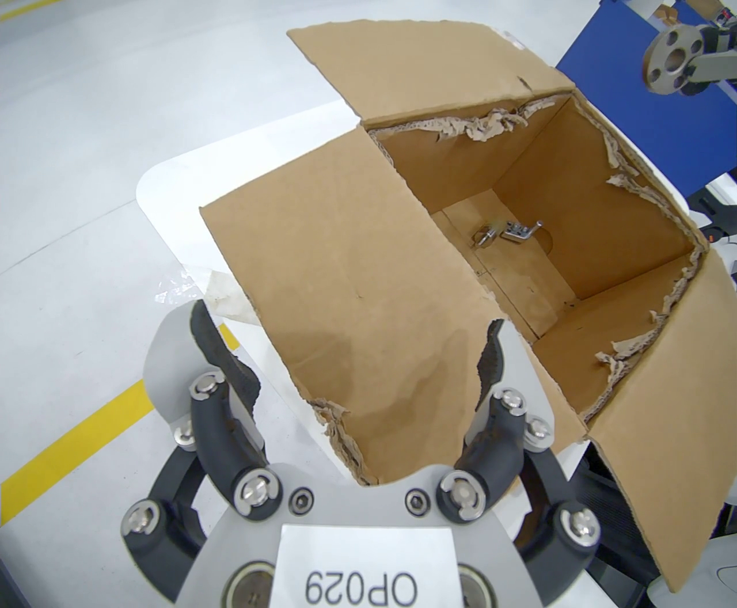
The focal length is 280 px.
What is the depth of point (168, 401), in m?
0.08
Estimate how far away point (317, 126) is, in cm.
39.7
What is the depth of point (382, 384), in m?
0.14
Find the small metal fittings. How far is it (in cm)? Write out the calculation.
Position in the image: (507, 234)
Edges: (502, 232), (536, 232)
Apparent size = 536 - 502 = 34 px
Actual size ≈ 4.9 cm
Depth = focal length · actual size / apparent size = 280 · 4.9 / 34 = 40.4 cm
